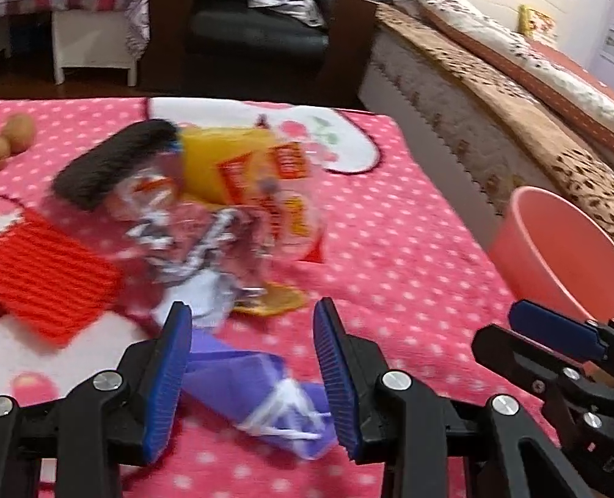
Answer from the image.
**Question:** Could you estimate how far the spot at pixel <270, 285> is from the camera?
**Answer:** About 221mm

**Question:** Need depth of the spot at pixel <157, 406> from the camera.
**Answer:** About 73mm

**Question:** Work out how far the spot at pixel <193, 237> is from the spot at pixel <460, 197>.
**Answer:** About 866mm

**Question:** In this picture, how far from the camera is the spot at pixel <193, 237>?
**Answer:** About 195mm

